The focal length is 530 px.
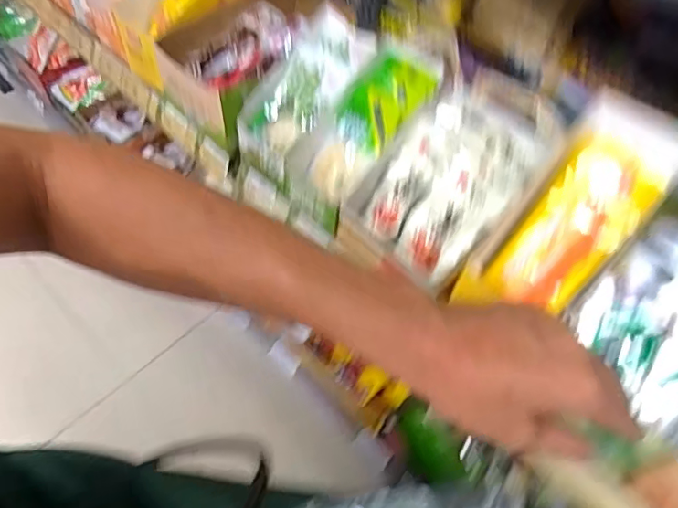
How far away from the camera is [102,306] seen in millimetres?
1131

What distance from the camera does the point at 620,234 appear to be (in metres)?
0.47

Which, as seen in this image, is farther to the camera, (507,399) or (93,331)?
(93,331)

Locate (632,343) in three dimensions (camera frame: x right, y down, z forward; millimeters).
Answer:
(250, 76, 454)

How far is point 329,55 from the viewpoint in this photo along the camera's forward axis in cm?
67.8

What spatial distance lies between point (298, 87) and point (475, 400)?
0.47m

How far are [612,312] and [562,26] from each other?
299mm

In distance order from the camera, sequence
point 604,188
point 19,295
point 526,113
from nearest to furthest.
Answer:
point 604,188
point 526,113
point 19,295

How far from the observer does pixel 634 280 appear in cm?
45.2

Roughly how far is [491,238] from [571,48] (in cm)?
22.7

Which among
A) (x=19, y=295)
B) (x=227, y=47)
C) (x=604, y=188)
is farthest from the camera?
(x=19, y=295)

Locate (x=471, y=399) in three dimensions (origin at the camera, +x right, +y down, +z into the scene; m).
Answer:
(0.074, 0.082, 0.300)

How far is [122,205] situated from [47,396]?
984 mm

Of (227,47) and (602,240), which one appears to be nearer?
(602,240)

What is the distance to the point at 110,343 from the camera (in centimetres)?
114.6

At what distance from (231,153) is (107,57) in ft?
1.16

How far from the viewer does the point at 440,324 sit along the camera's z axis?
0.30m

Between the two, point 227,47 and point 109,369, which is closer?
point 227,47

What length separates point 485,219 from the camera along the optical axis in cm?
55.4

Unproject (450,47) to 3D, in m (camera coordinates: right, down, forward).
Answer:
(0.123, -0.227, 0.589)

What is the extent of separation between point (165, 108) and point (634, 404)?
684 millimetres

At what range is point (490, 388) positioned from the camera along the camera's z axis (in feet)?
0.97

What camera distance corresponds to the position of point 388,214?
604 mm
